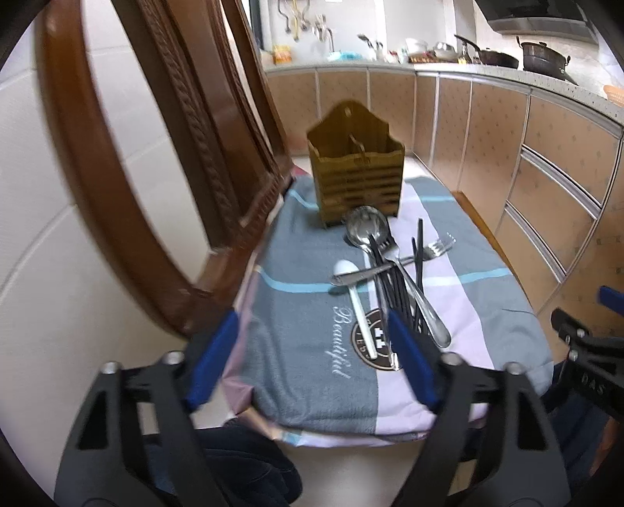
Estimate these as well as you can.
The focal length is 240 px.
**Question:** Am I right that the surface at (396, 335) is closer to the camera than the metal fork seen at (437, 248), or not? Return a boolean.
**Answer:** True

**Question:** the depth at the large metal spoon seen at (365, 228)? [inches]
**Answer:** Roughly 14.9 in.

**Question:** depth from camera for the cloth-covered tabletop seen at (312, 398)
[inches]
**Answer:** Maybe 8.2 in.

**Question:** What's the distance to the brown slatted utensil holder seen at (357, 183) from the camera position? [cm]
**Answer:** Its depth is about 37.2 cm.

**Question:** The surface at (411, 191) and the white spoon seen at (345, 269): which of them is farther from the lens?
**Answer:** The surface at (411, 191) is the farther one.

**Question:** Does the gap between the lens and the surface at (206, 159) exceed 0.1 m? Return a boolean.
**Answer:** True

